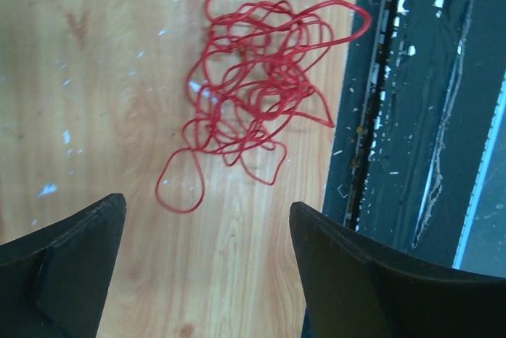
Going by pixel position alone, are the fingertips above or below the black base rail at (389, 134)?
The fingertips appear below the black base rail at (389, 134) in the image.

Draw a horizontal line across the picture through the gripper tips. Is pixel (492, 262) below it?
Yes.

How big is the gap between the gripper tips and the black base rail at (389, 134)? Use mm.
It's 209mm.

